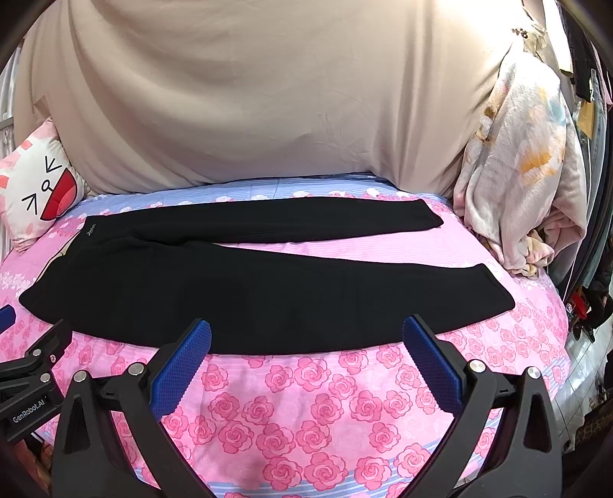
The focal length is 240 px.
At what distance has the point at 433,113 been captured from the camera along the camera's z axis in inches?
18.21

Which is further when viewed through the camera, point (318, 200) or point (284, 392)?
point (318, 200)

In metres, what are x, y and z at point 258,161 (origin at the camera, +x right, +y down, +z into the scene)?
(-0.114, -0.208, 0.529)

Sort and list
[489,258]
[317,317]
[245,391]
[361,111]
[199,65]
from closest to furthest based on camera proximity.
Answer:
[245,391] < [317,317] < [199,65] < [489,258] < [361,111]

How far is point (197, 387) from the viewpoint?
18.9 cm

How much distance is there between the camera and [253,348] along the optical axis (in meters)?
0.231

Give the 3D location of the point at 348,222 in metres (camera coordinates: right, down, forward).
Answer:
(0.082, -0.051, 0.448)

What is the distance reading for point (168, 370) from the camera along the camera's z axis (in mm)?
67

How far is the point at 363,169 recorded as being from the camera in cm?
60.7

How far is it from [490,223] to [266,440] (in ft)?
2.085

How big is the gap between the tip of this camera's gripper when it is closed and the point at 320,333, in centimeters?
13.6

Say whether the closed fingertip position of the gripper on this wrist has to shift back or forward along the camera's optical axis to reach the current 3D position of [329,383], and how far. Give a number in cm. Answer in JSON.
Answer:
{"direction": "forward", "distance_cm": 7.8}

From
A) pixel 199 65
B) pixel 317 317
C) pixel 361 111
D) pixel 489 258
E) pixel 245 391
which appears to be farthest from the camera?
pixel 361 111

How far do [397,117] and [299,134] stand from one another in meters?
0.249

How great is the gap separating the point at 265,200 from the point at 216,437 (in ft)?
1.484

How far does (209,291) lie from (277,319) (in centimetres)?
9.9

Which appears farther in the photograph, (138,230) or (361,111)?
(361,111)

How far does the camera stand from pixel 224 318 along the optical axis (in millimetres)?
256

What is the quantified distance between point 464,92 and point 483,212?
0.335m

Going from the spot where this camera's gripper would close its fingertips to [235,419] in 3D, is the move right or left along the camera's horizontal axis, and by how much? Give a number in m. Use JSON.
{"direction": "left", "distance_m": 0.065}

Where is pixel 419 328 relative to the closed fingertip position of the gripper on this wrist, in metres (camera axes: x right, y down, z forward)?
(0.050, -0.001, -0.035)

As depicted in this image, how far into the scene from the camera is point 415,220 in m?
0.486

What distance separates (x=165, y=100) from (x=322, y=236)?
1.476 ft

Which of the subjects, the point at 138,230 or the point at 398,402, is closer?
the point at 398,402

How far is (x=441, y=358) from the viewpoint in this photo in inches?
2.84

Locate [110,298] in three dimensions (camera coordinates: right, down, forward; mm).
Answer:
(-282, 71, 249)

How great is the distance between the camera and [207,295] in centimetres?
28.2
